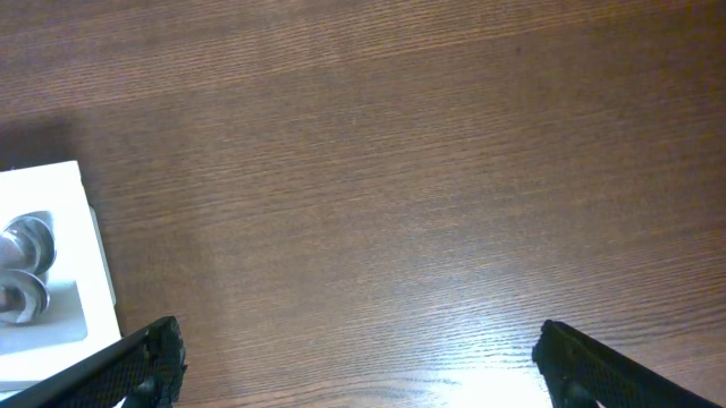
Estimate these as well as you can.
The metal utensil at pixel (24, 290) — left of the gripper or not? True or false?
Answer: True
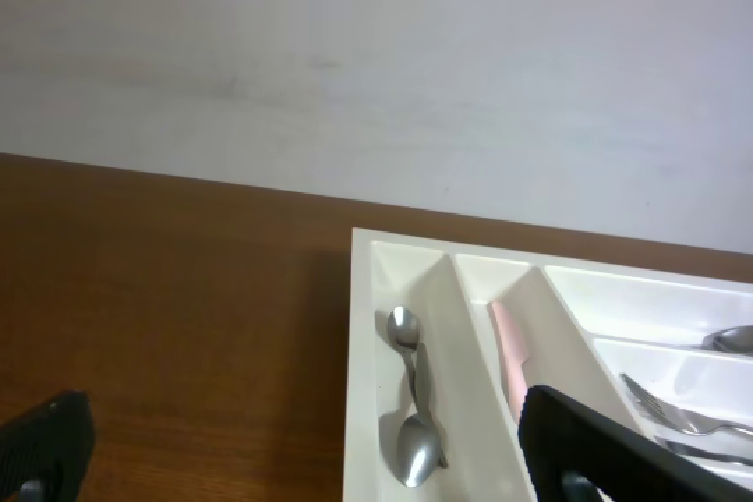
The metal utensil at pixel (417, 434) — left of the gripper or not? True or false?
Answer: False
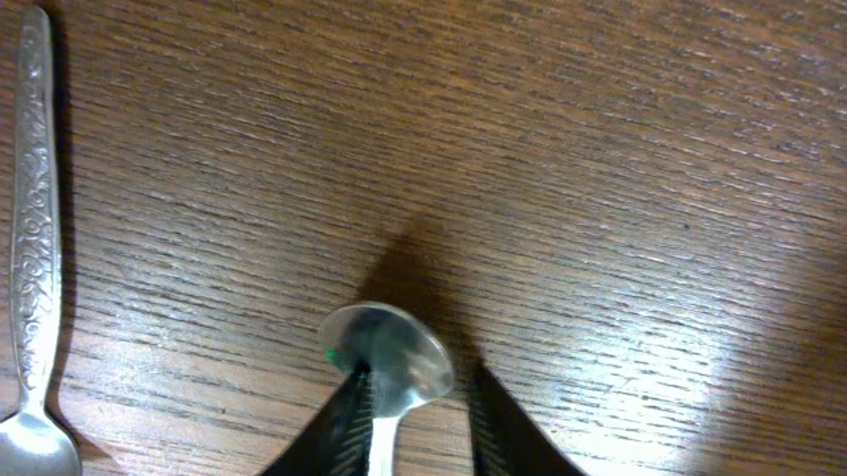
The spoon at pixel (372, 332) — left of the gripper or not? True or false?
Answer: True
